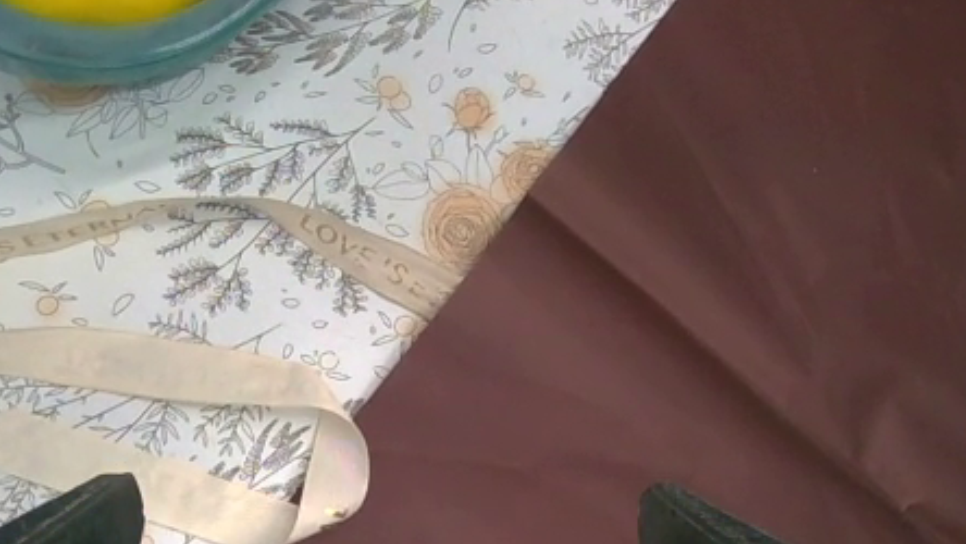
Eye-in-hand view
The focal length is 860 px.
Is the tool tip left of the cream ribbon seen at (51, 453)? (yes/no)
No.
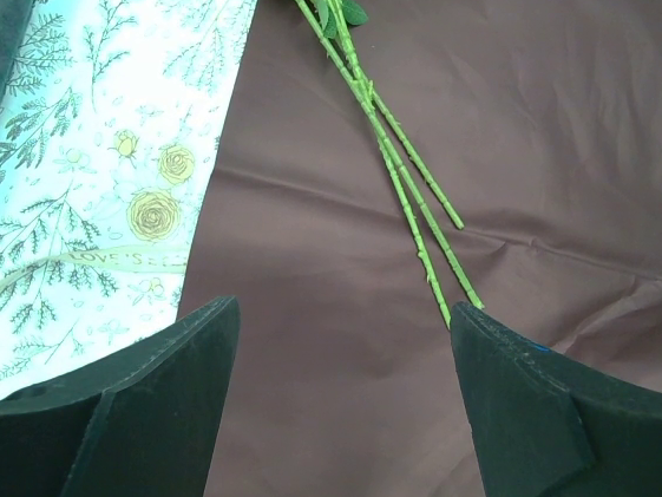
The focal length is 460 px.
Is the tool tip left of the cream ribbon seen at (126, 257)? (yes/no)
No.
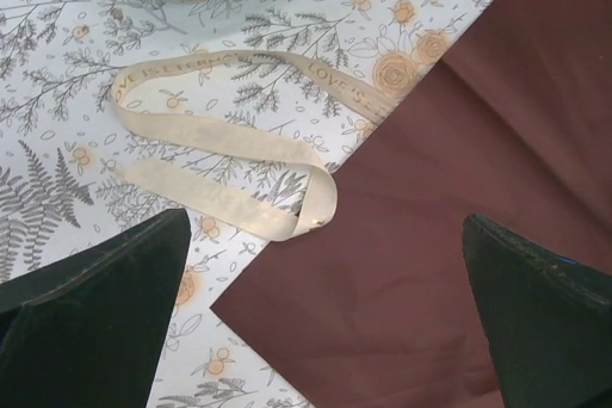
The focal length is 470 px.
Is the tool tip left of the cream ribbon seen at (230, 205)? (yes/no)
No.
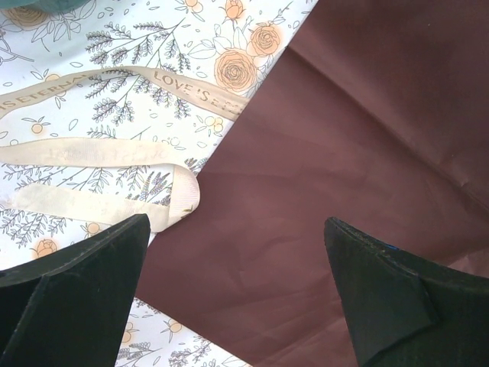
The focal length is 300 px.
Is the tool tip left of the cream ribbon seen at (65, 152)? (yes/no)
No.
